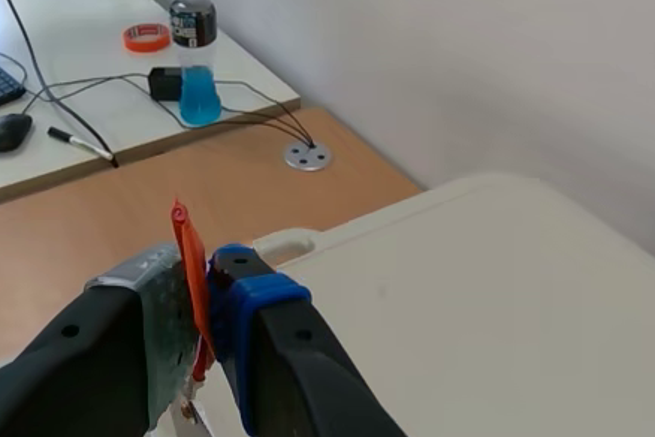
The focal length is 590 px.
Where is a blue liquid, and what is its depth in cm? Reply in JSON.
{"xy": [201, 107], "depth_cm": 96.0}
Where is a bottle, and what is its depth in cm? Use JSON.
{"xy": [190, 12], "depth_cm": 83.7}
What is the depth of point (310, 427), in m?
0.071
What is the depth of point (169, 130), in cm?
94.9
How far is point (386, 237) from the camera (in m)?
0.461
